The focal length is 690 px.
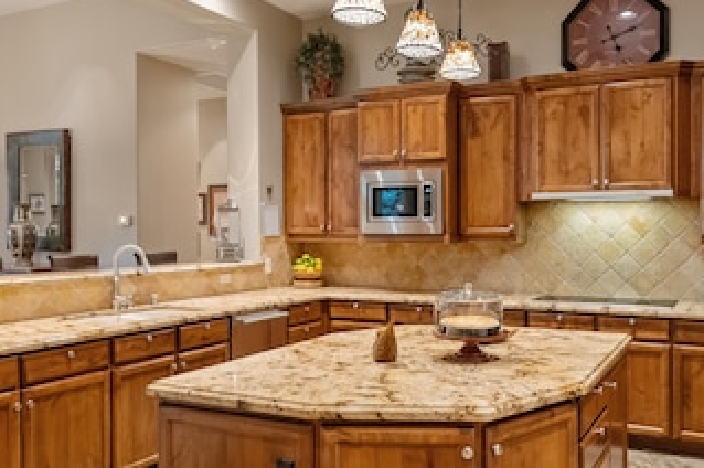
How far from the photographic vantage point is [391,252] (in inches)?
226

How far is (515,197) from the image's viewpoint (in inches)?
192

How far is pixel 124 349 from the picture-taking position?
363cm

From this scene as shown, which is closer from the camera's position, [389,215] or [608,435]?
[608,435]

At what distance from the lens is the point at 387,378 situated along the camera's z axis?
219 centimetres

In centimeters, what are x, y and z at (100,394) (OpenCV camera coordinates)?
(-125, 81, 350)

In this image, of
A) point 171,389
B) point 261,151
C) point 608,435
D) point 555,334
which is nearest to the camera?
point 171,389

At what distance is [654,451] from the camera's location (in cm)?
427

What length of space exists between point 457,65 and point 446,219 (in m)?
1.99

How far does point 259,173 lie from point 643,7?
3.05 m

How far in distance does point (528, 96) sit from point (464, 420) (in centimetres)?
346

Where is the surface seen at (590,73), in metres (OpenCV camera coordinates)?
(1.58, -1.05, 4.57)

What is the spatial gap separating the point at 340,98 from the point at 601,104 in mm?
2046

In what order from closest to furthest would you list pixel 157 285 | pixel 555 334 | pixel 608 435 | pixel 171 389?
pixel 171 389 → pixel 608 435 → pixel 555 334 → pixel 157 285

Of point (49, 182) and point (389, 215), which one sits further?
point (49, 182)

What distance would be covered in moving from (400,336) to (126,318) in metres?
1.67

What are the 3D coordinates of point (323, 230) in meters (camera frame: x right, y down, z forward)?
(-0.22, -0.02, 5.64)

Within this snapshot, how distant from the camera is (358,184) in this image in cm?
541

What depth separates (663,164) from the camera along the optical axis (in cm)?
434

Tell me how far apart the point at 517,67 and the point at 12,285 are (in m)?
3.65

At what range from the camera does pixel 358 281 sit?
590 cm

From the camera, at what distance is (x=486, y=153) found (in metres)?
4.99

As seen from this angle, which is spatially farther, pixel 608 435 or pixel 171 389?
pixel 608 435
